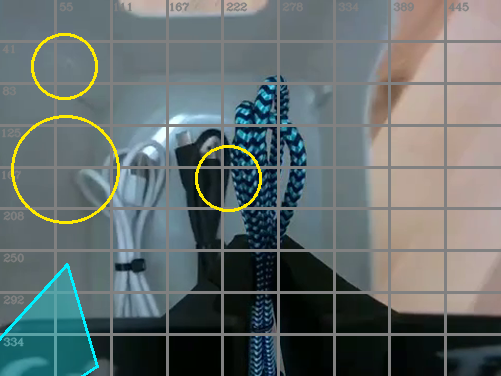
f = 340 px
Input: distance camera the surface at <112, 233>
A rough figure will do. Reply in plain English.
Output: That's 18 centimetres.
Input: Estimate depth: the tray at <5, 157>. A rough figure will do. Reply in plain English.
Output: Around 13 centimetres.
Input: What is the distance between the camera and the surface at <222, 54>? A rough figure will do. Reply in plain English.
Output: 18 centimetres, roughly.
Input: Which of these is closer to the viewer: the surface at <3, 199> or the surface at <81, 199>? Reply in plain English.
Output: That's the surface at <3, 199>.
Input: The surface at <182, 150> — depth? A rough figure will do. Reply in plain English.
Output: That's 18 centimetres.
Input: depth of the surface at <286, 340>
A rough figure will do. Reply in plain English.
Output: The surface at <286, 340> sits about 8 centimetres away.
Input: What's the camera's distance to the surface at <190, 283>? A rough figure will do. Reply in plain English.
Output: Around 18 centimetres.
